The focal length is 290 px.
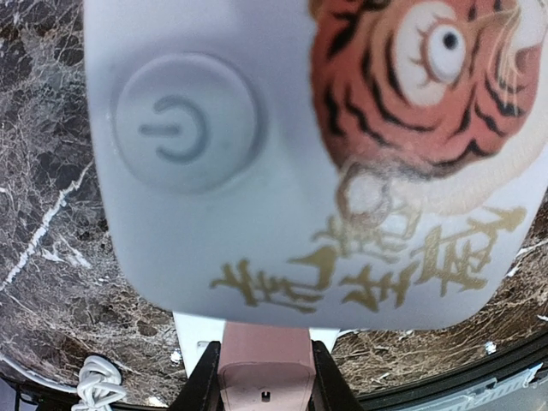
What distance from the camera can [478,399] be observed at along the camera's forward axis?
20.9 centimetres

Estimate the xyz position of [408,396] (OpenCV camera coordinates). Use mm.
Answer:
(130, 173, 207)

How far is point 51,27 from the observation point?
0.093 meters

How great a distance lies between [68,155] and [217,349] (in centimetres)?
11.7

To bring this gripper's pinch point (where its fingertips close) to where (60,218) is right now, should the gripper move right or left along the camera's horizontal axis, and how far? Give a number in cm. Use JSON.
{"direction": "left", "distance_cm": 12.0}

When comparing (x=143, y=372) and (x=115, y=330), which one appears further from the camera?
(x=143, y=372)

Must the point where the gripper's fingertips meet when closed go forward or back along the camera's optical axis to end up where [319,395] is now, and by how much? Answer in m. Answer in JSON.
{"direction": "back", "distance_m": 0.025}

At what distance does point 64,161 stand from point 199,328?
10.7cm

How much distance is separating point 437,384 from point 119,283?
270mm

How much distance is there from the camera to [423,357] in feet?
0.581

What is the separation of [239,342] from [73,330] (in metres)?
0.211

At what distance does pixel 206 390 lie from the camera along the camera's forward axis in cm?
6.4

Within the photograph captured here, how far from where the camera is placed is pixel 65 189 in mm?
133

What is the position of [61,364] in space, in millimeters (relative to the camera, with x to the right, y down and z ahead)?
(-230, 177, 240)

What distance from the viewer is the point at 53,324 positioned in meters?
0.199

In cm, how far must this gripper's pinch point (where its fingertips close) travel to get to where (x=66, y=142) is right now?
13.2

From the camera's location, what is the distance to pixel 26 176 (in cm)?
13.1

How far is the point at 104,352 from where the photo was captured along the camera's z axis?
0.206 meters

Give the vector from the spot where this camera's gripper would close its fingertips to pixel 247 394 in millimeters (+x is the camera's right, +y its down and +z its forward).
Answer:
(-6, 4, -19)

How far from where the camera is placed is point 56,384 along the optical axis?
27.3cm

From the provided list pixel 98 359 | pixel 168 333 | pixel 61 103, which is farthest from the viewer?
pixel 98 359

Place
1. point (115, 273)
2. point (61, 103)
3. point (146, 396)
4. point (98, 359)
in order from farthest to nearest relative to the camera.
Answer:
point (146, 396) → point (98, 359) → point (115, 273) → point (61, 103)

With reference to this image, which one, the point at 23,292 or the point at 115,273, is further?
the point at 23,292

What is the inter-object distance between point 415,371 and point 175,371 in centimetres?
19.3

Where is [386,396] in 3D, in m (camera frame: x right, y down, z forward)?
(0.107, 0.168, 0.207)

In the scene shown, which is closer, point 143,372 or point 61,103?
point 61,103
